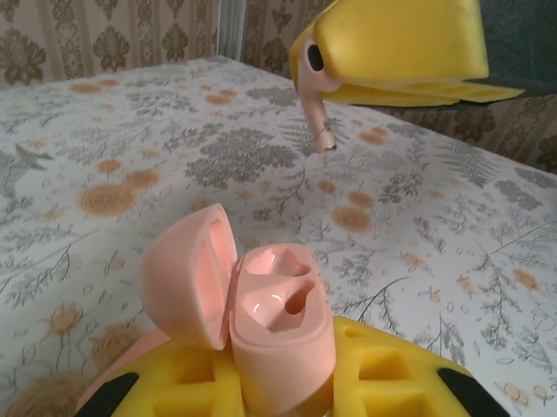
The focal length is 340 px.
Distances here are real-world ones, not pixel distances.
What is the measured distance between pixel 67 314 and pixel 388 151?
0.416 meters

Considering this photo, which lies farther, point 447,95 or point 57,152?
point 57,152

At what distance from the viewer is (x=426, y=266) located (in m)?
0.292

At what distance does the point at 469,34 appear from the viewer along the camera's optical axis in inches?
2.95

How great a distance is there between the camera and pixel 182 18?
0.651 metres

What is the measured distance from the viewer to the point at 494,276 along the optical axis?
0.973 ft

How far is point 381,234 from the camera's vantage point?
318mm

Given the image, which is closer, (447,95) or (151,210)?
(447,95)

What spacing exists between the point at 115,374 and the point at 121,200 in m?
0.253

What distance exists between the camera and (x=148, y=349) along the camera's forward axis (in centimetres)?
16.9

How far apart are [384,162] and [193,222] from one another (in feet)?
1.324

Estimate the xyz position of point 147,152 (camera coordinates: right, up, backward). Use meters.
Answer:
(-0.143, 0.061, -0.361)

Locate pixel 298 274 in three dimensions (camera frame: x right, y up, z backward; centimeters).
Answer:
(0.4, -1.7, -8.6)

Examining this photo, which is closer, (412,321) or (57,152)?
(412,321)

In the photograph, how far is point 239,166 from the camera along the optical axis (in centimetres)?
37.2

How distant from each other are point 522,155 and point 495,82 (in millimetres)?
618

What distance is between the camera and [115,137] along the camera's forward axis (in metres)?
0.373
